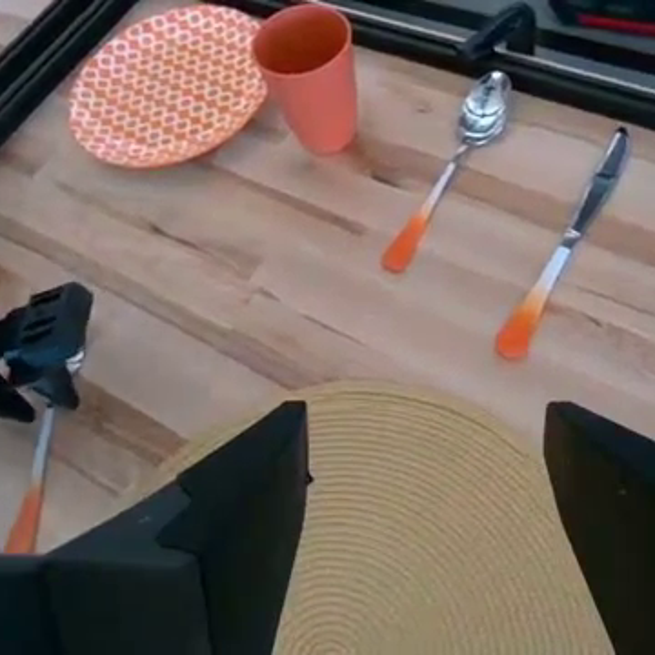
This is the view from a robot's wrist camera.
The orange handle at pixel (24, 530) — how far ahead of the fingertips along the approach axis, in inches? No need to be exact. approx. 10 inches
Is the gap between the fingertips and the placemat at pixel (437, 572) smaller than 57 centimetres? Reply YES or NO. YES
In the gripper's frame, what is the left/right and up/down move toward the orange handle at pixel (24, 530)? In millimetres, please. 269 millimetres to the left / 231 millimetres down
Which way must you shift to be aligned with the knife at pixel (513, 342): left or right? right
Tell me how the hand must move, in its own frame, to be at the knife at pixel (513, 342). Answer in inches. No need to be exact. 3 inches to the right / 4 inches down / 12 inches forward
